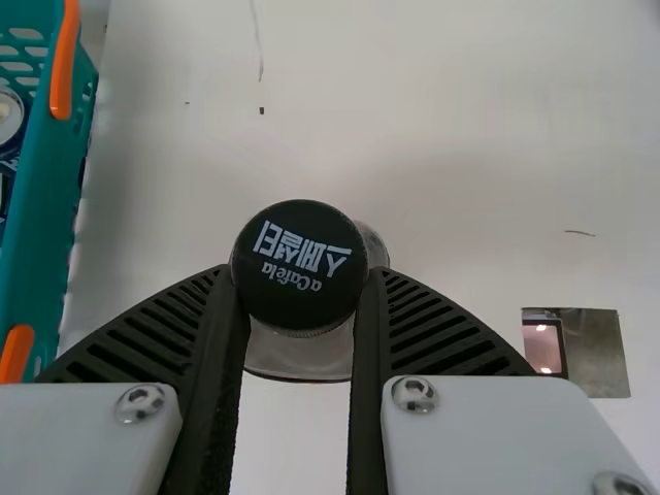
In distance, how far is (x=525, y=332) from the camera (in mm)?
277

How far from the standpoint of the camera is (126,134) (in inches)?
12.01

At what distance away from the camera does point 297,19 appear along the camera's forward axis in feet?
1.105

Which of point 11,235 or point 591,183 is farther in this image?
point 591,183

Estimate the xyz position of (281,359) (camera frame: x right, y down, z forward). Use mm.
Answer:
(-17, 40, 136)

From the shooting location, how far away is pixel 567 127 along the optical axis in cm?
31.9

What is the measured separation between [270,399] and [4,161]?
26.3 cm

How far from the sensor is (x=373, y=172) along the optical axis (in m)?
0.304

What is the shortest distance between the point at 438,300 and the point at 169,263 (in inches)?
8.85

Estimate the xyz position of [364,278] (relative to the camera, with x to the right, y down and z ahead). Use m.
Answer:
(0.010, 0.011, 0.115)

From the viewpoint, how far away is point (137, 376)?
8.2 centimetres

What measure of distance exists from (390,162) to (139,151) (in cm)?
19.0

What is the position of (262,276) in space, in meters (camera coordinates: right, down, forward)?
(-0.019, 0.010, 0.112)

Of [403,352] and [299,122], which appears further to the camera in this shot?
[299,122]

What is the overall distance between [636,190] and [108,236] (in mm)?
397

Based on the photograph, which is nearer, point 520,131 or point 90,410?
point 90,410

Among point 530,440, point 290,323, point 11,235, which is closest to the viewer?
point 530,440

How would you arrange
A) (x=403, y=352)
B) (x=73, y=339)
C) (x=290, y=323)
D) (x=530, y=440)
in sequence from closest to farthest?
(x=530, y=440)
(x=403, y=352)
(x=290, y=323)
(x=73, y=339)

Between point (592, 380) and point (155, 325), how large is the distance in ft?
0.956

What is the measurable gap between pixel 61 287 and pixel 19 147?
115 millimetres

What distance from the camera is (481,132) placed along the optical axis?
315 mm

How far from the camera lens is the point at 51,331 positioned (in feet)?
0.813

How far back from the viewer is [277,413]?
259 mm
